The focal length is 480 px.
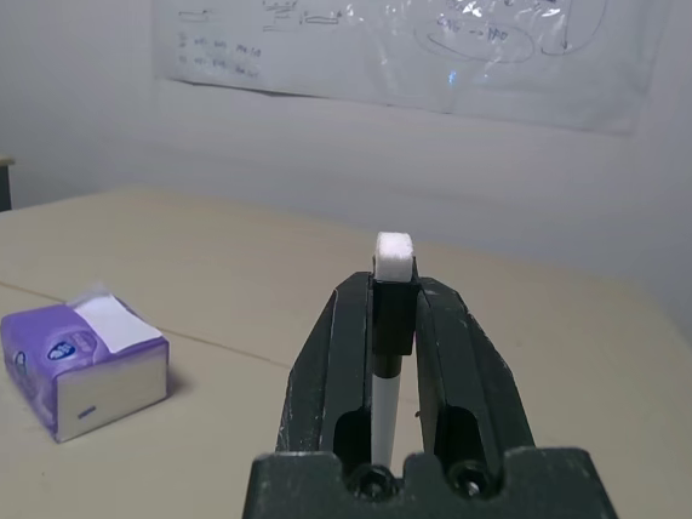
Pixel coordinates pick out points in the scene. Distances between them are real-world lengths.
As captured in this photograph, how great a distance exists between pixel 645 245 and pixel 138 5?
1.70 m

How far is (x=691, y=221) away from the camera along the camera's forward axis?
122.3 centimetres

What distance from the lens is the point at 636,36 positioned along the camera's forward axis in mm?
1150

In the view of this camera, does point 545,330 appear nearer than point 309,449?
No

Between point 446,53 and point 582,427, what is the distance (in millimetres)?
1095

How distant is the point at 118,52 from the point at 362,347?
1844 mm

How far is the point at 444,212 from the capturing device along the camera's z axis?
140.5 centimetres

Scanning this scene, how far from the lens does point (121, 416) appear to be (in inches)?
15.93

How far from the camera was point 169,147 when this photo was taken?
163.5 cm

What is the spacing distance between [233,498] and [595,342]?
537 millimetres

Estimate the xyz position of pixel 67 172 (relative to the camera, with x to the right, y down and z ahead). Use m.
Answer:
(-1.074, -0.335, 1.813)

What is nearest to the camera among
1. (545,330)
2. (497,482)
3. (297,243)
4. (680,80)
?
(497,482)

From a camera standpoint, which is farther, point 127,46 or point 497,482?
point 127,46

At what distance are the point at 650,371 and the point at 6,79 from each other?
87.39 inches

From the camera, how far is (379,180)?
1438mm

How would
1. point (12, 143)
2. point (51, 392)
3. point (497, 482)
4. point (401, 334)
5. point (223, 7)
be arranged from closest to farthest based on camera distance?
point (497, 482) < point (401, 334) < point (51, 392) < point (223, 7) < point (12, 143)

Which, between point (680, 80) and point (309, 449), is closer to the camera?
point (309, 449)

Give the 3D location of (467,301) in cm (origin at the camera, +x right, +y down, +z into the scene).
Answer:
(19.1, 6.5, 75.4)

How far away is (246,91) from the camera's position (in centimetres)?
149.1

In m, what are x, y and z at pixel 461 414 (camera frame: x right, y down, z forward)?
(0.019, 0.026, 0.080)

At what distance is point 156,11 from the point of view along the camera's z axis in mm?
1510

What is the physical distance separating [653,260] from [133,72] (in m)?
1.70

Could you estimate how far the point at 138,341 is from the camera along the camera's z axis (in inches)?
15.83
